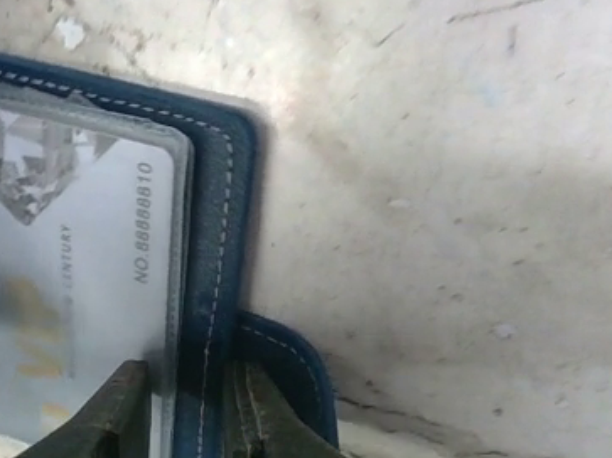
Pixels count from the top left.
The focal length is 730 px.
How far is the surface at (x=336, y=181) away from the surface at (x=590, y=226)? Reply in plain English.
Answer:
The surface at (x=590, y=226) lies at a distance from the surface at (x=336, y=181) of about 4.0 cm.
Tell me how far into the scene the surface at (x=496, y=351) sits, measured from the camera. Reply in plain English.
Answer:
The surface at (x=496, y=351) appears at a camera distance of 13.0 cm.
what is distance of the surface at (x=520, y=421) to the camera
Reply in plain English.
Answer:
The surface at (x=520, y=421) appears at a camera distance of 13.4 cm.
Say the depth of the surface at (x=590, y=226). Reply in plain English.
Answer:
Looking through the camera, the surface at (x=590, y=226) is about 11.6 cm away.
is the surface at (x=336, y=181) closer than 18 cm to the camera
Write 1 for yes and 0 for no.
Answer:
1
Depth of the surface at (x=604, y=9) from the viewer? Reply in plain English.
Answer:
The range from the camera to the surface at (x=604, y=9) is 10.3 cm.
